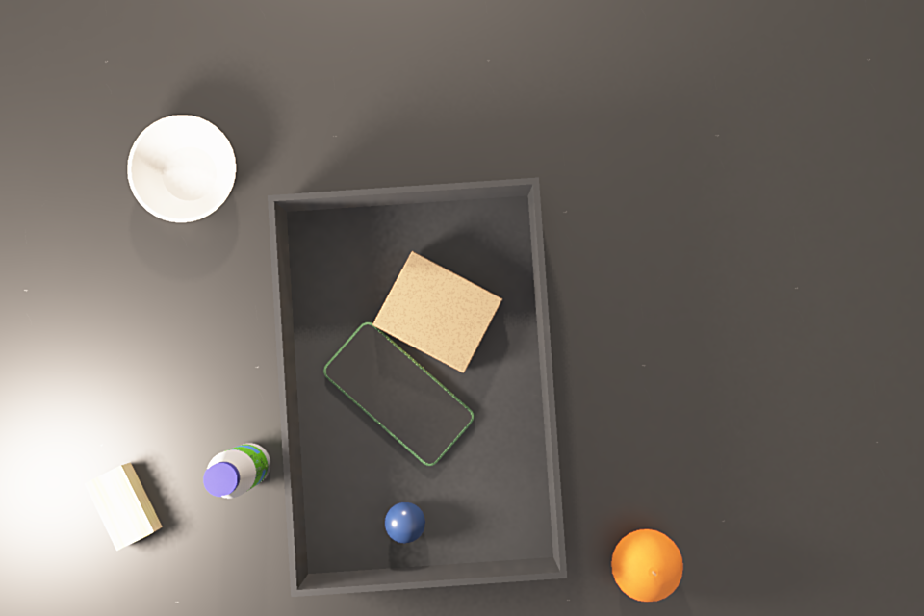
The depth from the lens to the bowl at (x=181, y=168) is 1056 millimeters.
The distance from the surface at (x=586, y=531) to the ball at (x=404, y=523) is 188 millimeters.
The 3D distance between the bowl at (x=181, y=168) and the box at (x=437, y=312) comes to 304 millimeters.
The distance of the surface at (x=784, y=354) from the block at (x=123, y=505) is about 681 millimeters.
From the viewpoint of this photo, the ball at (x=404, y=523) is 1002 millimeters away.
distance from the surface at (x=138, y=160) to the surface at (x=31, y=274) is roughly 164 millimeters
